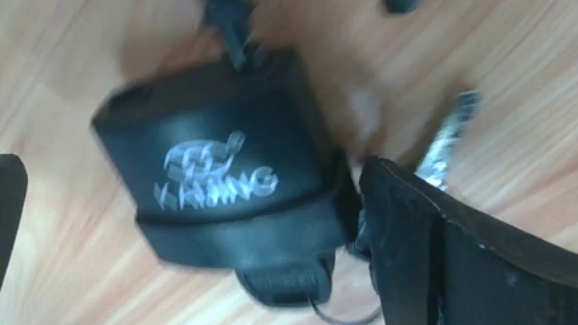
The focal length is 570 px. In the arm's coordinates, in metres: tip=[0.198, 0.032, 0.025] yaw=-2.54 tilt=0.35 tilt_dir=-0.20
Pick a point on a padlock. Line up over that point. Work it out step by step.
Padlock: pixel (227, 155)
Where the gripper would land: (185, 169)
Error right in the image ≈ 0.013 m
Error up in the image ≈ 0.018 m
Image right, in the arm's axes = (cos(yaw), sin(yaw)) = (cos(-2.54), sin(-2.54)) = (-0.824, -0.566)
Image up, in the arm's axes = (-sin(yaw), cos(yaw)) = (0.566, -0.824)
Move = error right * image right + error up * image up = 0.013 * (-0.824, -0.566) + 0.018 * (0.566, -0.824) = (-0.001, -0.022) m
Target = tip + move = (0.198, 0.032) + (-0.001, -0.022) = (0.197, 0.010) m
Length of the move = sqrt((-0.001)^2 + (-0.022)^2) = 0.022 m
Lined up to begin with (within 0.02 m)? 0.022 >= 0.02, so no
